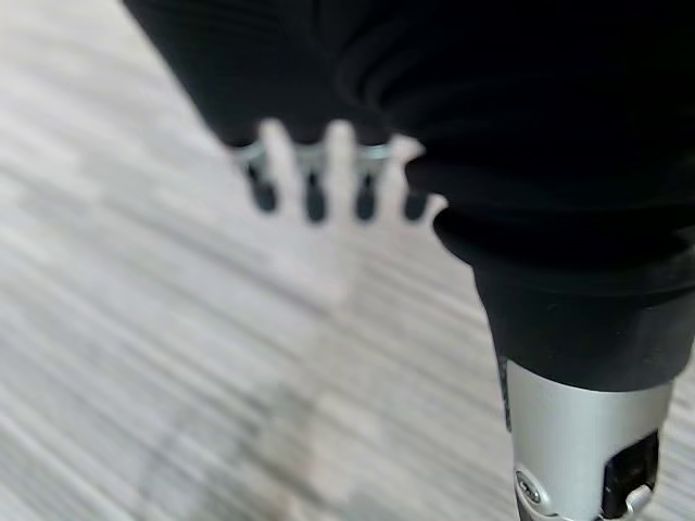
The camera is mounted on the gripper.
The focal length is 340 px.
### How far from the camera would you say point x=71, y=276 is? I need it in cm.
37.2

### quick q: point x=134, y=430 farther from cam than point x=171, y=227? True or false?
false

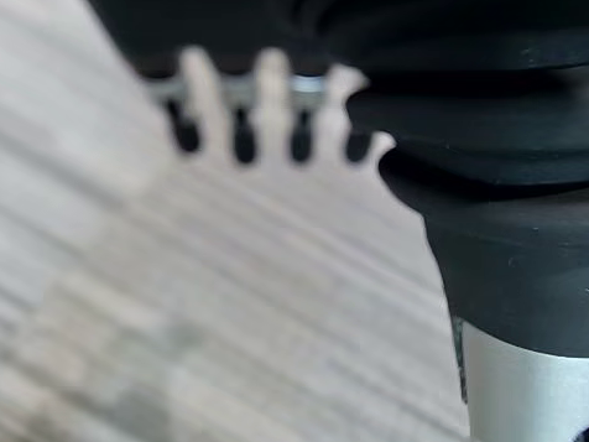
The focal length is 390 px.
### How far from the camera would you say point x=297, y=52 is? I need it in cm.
11.3

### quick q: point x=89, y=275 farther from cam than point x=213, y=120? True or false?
false

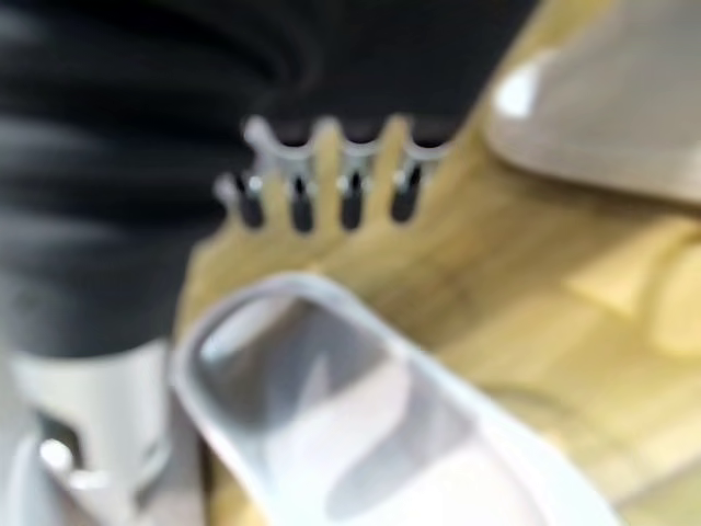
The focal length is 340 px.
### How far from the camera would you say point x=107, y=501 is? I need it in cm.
16.0

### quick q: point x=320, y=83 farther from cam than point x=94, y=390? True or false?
false

